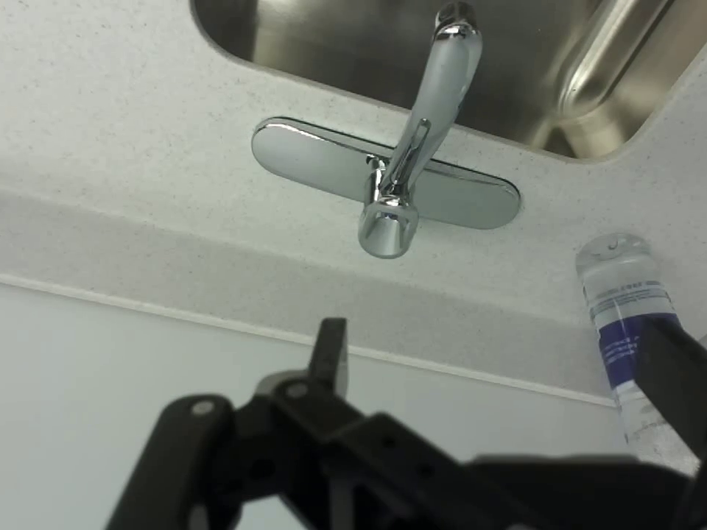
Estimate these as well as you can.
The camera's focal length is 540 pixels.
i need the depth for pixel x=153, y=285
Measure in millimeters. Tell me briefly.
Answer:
Close to 530 millimeters.
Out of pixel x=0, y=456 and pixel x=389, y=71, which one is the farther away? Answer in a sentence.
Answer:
That's pixel x=389, y=71.
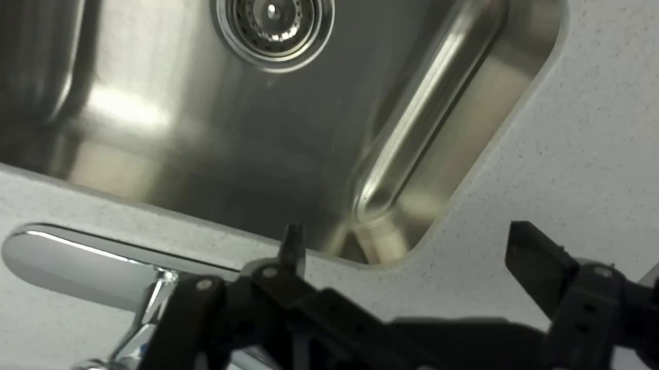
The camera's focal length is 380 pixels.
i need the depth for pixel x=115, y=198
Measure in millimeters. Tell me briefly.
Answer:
Close to 289 millimeters.
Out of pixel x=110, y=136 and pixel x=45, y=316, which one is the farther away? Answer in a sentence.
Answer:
That's pixel x=110, y=136.
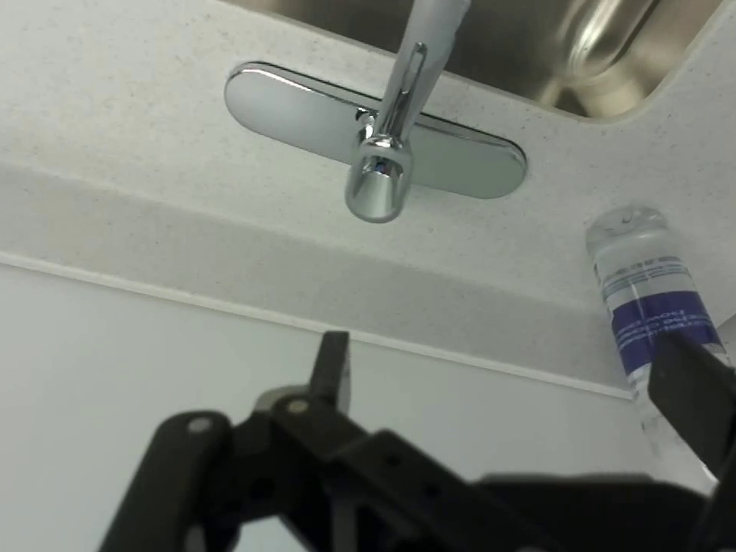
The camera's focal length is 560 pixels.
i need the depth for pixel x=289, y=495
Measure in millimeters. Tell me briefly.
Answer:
Close to 118 millimeters.
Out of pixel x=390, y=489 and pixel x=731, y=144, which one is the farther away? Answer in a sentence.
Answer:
That's pixel x=731, y=144.
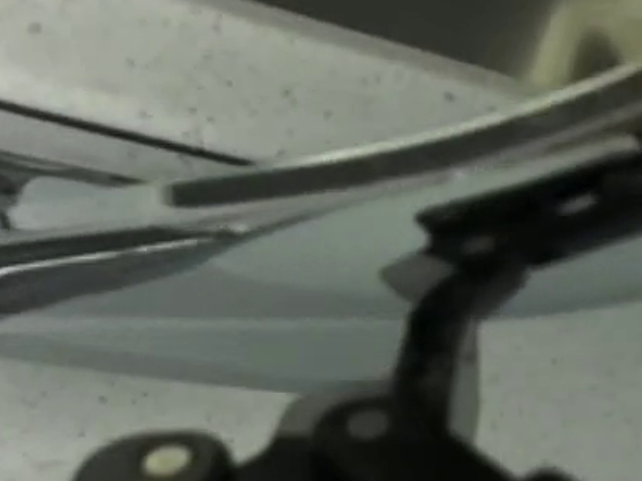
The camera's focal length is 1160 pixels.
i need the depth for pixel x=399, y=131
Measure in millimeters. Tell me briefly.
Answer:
Close to 266 millimeters.
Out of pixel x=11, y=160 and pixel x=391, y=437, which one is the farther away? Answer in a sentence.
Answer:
That's pixel x=11, y=160.
